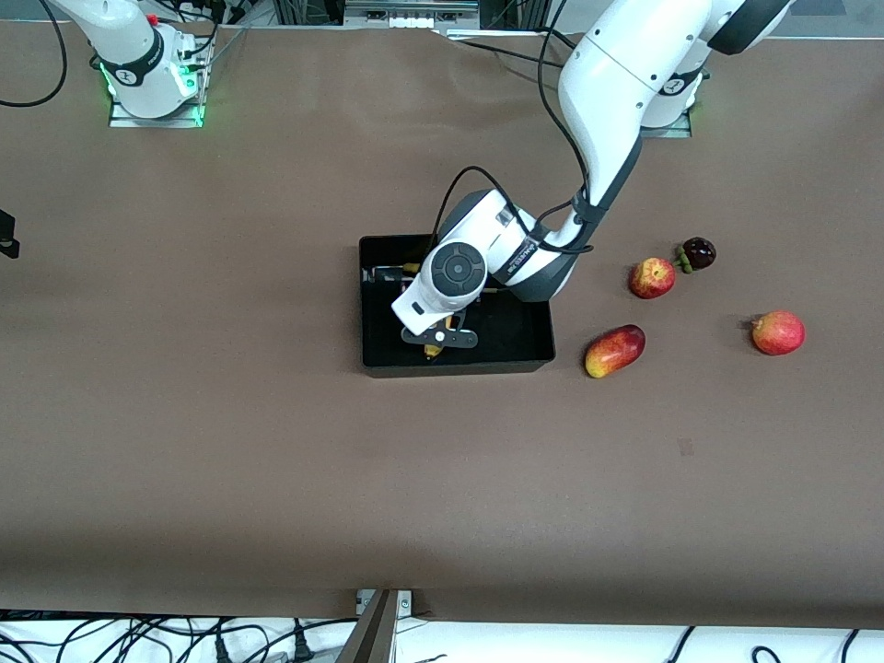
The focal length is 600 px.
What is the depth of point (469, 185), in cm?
121.4
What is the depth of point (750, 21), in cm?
67.6
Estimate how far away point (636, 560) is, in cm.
98.4
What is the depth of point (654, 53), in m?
0.650
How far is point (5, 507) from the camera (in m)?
1.007
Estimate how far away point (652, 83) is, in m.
0.674
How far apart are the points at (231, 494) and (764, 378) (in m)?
0.966
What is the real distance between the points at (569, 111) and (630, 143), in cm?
8.1
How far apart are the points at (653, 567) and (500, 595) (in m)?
0.256
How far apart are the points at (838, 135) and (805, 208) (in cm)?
21.0
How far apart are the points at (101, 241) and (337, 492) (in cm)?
67.1
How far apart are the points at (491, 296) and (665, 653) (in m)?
0.650
